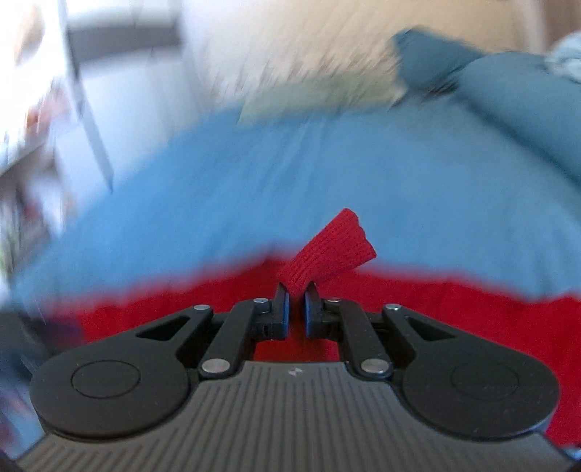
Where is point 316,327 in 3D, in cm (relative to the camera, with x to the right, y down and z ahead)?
(0.7, 3.4, 9.3)

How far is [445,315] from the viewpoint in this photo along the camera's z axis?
18.9 cm

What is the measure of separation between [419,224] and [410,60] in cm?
100.2

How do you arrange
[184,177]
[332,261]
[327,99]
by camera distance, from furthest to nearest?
[327,99], [184,177], [332,261]

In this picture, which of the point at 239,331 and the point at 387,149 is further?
the point at 387,149

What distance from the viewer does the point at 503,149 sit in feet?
1.330

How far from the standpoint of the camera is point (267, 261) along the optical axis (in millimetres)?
278

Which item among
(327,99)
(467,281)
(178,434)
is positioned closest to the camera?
(178,434)

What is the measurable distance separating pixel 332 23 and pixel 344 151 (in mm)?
938

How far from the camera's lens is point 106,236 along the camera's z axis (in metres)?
0.402

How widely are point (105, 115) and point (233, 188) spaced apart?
826 mm

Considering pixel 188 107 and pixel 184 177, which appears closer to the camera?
pixel 184 177

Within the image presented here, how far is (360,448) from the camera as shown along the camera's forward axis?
0.116ft

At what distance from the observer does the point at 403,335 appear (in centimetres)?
7.0

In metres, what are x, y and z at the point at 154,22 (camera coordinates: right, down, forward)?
(-0.758, -1.124, 0.958)

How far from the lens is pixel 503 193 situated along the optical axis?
29.5 centimetres

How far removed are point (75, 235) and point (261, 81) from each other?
1.092 metres

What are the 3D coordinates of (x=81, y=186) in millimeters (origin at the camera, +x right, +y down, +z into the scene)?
(-757, -161, 721)

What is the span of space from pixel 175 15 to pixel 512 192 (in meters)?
1.788

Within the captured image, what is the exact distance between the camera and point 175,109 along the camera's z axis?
122.2cm

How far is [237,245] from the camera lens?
12.50 inches

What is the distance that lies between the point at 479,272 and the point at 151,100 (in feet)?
4.528

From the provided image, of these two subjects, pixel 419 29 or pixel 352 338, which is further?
pixel 419 29
